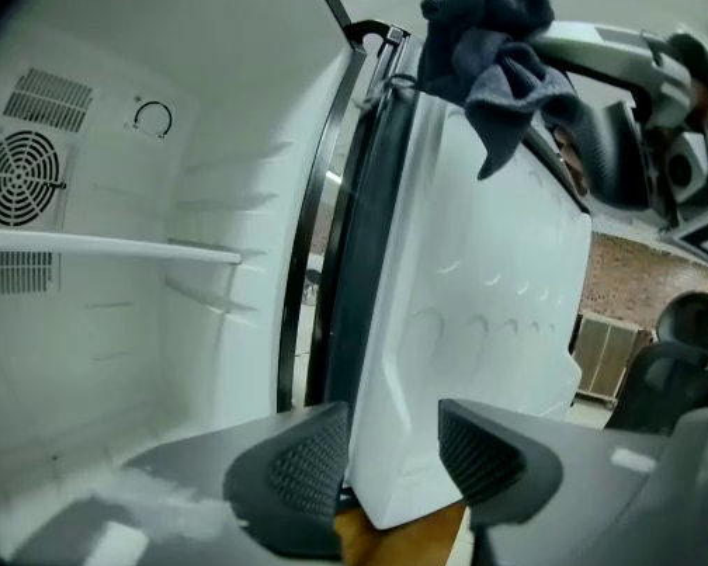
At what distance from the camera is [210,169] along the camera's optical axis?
0.179 metres

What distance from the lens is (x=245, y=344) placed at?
0.152m

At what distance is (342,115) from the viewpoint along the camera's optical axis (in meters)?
0.146

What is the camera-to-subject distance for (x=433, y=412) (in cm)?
18.0

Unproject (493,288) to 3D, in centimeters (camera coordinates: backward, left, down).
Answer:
(-18.0, -13.6, 0.4)

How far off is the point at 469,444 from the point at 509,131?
15.8cm

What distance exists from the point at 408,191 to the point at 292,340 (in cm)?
13.3

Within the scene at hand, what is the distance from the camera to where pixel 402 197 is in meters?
0.128

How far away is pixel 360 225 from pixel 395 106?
0.088m

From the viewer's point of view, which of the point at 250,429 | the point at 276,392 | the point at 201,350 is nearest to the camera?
the point at 250,429

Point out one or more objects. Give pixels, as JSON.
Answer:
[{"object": "cloth", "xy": [502, 30]}, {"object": "wire shelf", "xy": [84, 246]}, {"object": "fan vent", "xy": [23, 183]}]

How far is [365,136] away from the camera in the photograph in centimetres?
12.2

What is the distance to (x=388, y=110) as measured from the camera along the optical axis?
118 millimetres

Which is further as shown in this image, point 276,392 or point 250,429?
point 276,392

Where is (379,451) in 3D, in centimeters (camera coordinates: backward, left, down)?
(-12.0, -1.4, 11.6)

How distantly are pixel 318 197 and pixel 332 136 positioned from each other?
4.9 centimetres

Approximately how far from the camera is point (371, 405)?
0.447ft
